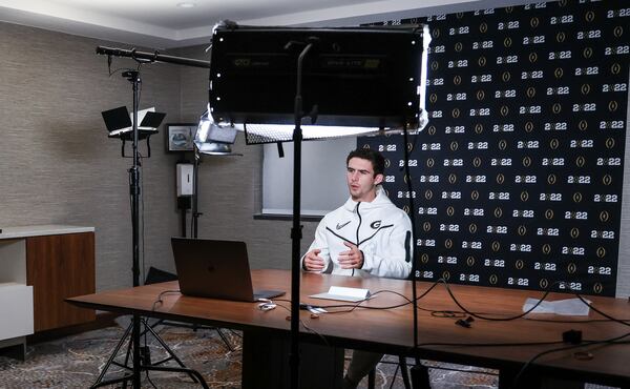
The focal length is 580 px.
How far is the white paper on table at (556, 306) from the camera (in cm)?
194.0
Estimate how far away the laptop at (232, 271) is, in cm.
205.7
